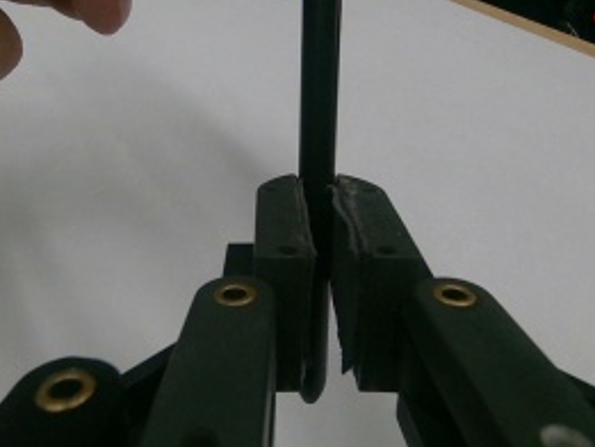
front-most of the surface at (536, 112), the surface at (450, 147): the surface at (450, 147)
lens-to-surface at (468, 263) distance: 201 millimeters
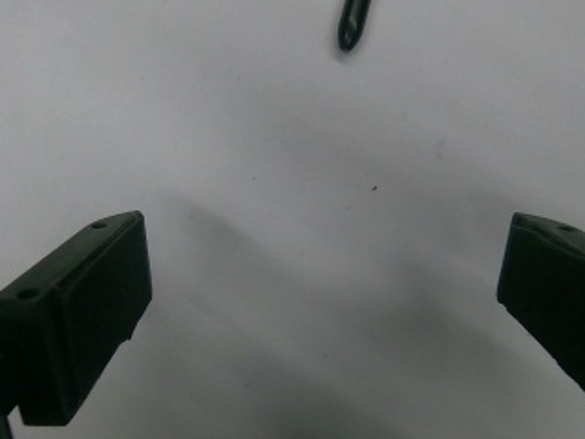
lens-to-surface at (187, 408) distance: 113 millimeters
